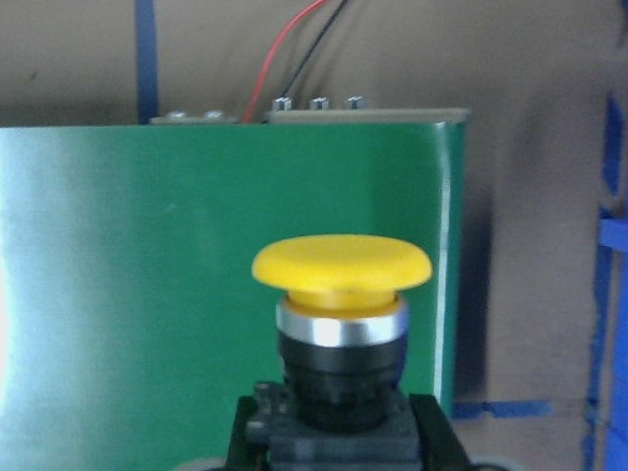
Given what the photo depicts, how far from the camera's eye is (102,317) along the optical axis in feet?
0.762

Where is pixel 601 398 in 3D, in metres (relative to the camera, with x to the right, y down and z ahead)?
(0.161, 0.091, 0.328)

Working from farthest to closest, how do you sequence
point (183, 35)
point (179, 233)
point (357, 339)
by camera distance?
1. point (183, 35)
2. point (179, 233)
3. point (357, 339)

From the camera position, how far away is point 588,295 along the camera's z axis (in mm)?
317

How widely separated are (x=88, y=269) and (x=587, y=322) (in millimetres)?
259

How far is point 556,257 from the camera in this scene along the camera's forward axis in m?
0.312

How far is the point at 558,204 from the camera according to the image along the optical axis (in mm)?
306

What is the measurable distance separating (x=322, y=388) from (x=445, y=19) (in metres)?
0.221

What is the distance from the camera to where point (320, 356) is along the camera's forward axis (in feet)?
0.417

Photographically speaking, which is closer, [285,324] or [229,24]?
[285,324]

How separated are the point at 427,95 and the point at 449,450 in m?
0.204

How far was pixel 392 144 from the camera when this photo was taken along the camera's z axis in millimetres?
226

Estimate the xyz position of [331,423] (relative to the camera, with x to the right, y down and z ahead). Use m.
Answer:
(0.004, 0.041, 0.128)

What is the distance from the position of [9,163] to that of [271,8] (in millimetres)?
142

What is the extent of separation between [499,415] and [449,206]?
15.4 centimetres

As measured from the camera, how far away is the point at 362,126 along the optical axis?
223mm

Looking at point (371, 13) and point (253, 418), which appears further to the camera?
point (371, 13)

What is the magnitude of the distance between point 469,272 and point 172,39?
195 millimetres

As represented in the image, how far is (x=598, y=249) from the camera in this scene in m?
0.312

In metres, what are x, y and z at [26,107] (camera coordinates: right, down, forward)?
(-0.143, -0.064, 0.280)

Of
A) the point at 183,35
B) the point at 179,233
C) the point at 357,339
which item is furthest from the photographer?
the point at 183,35

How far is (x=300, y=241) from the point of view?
0.147m

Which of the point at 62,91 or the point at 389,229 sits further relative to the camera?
the point at 62,91
